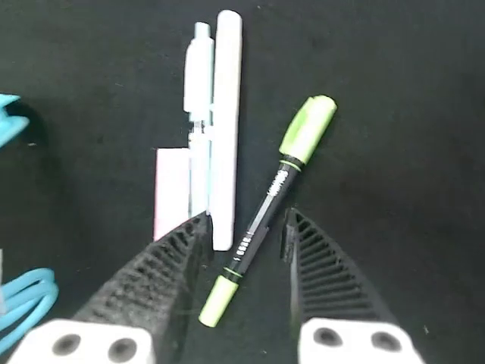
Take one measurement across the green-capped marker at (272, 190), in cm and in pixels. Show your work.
Physical span ≈ 14.0 cm
Edge pixels: (201, 322), (324, 96)
Apparent span = √((324 − 201)² + (322 − 96)²) = 257 px
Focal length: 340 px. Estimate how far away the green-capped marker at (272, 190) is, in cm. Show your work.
Distance from the camera = focal length × physical span ÷ apparent span = 340 × 14.0 ÷ 257 = 18.5 cm
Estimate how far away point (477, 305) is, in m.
0.181
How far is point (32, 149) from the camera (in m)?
0.212
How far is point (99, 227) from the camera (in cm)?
20.1
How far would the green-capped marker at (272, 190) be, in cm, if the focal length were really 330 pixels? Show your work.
Distance from the camera = focal length × physical span ÷ apparent span = 330 × 14.0 ÷ 257 = 18.0 cm
